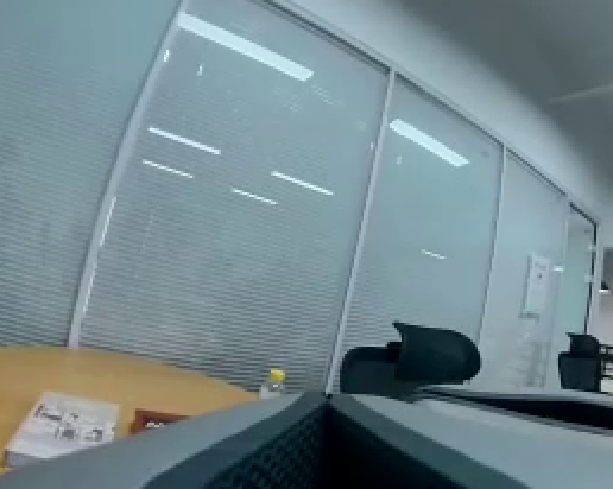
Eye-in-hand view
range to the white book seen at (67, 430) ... 0.56 m
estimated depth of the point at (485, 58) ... 2.25 m
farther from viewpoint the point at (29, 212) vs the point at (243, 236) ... The point at (243, 236)
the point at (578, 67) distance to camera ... 2.53 m
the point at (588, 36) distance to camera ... 2.17 m
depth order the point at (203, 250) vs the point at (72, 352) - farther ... The point at (203, 250)
